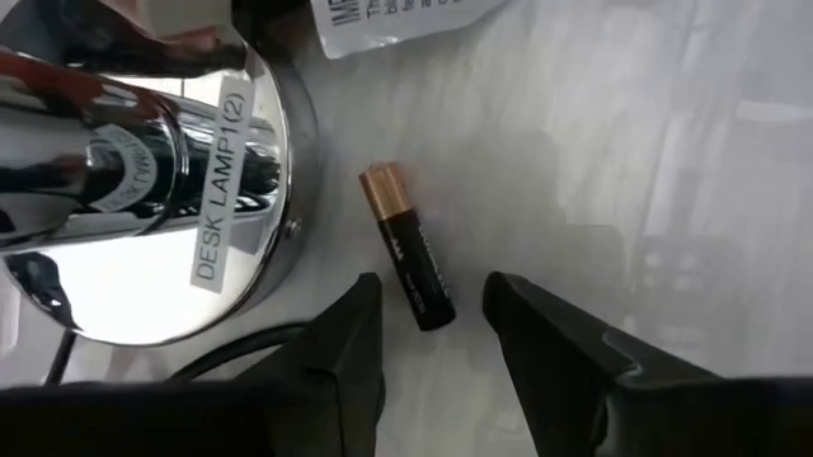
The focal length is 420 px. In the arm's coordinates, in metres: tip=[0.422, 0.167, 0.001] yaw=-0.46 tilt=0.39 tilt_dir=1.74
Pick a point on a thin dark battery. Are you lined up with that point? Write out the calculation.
Thin dark battery: at (409, 264)
Spot straight below the gripper: (445, 298)
Offset right in the image ~ -0.009 m
Offset up in the image ~ 0.009 m
Image right, in the arm's axes = (cos(yaw), sin(yaw)) = (cos(-0.46), sin(-0.46)) = (0.896, -0.444)
Image up, in the arm's axes = (-sin(yaw), cos(yaw)) = (0.444, 0.896)
Move = offset right * image right + offset up * image up = -0.009 * (0.896, -0.444) + 0.009 * (0.444, 0.896) = (-0.004, 0.012) m
Goal = tip + move = (0.422, 0.167) + (-0.004, 0.012) = (0.418, 0.179) m
Length of the move = sqrt((-0.004)**2 + 0.012**2) = 0.013 m
Lined up (within 0.02 m)? 0.013 < 0.02, so yes
